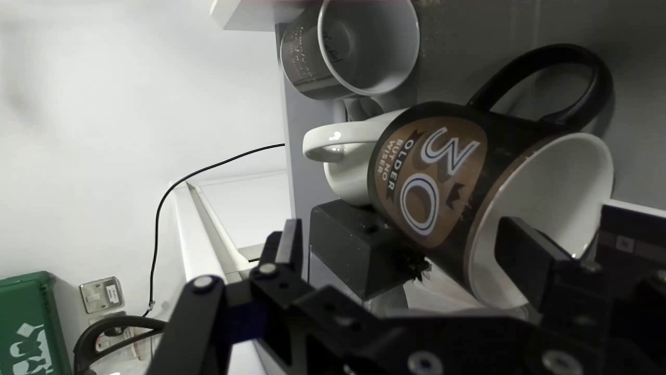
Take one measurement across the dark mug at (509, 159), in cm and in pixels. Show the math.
True span ≈ 12.1 cm
Endpoints: (425, 253), (601, 60)
Span in the image = sqrt((601 - 425)^2 + (253 - 60)^2) = 261 px
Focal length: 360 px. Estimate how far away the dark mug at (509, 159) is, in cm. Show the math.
Depth = focal length * true span / span in the image = 360 * 12.1 / 261 = 16.7 cm
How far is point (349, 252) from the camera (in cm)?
29.2
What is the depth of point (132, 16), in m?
0.868
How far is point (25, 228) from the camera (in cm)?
85.1
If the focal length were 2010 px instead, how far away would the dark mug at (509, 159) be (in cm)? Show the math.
Depth = focal length * true span / span in the image = 2010 * 12.1 / 261 = 93.2 cm
